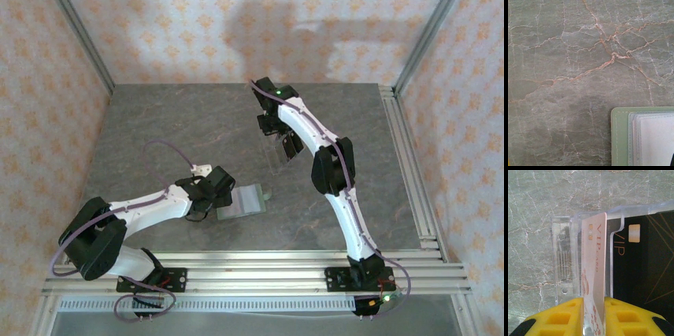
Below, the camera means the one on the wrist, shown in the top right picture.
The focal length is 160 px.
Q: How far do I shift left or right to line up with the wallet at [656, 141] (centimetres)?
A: right 5.0 centimetres
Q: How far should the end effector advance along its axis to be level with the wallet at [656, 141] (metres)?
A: 0.028 metres
